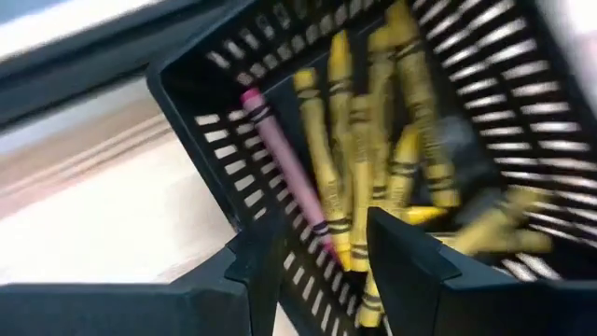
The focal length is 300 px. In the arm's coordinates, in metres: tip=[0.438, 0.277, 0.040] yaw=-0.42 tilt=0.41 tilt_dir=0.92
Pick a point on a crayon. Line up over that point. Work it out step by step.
Crayon: at (254, 102)
Spot straight below the gripper: (313, 213)
Gap right in the image ≈ -0.029 m
Gap up in the image ≈ 0.054 m
Image right, in the arm's axes = (cos(yaw), sin(yaw)) = (cos(-0.42), sin(-0.42)) = (0.913, -0.408)
Image up, in the arm's axes = (-sin(yaw), cos(yaw)) = (0.408, 0.913)
Move = gap right × image right + gap up × image up = -0.029 × (0.913, -0.408) + 0.054 × (0.408, 0.913) = (-0.004, 0.061) m
Goal = tip + move = (0.438, 0.277) + (-0.004, 0.061) = (0.434, 0.338) m
Length of the move = √((-0.004)² + 0.061²) = 0.061 m
Lined up already (within 0.02 m)? 0.061 ≥ 0.02, so no
